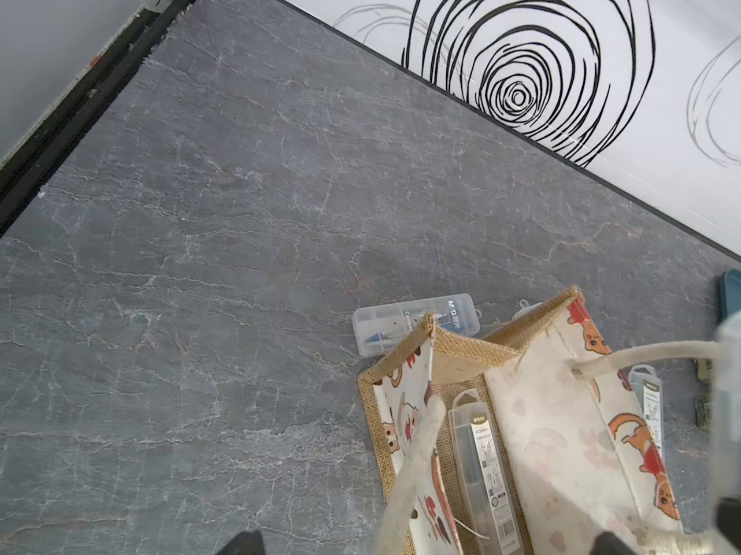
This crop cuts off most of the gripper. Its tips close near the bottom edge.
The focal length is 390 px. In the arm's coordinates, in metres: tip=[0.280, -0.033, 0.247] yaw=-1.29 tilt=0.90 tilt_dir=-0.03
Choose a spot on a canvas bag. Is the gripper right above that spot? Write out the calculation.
Canvas bag: pixel (586, 476)
Going straight down, the gripper lands at: (386, 531)
Error right in the image ≈ 0.198 m
Error up in the image ≈ 0.020 m
Image right, in the arm's axes = (cos(yaw), sin(yaw)) = (cos(-1.29), sin(-1.29)) = (0.277, -0.961)
Image up, in the arm's axes = (-sin(yaw), cos(yaw)) = (0.961, 0.277)
Move = error right * image right + error up * image up = 0.198 * (0.277, -0.961) + 0.020 * (0.961, 0.277) = (0.074, -0.185) m
Goal = tip + move = (0.280, -0.033) + (0.074, -0.185) = (0.354, -0.218) m
Distance to move = sqrt(0.074^2 + (-0.185)^2) = 0.199 m
Lined up (within 0.02 m)? 0.199 >= 0.02, so no
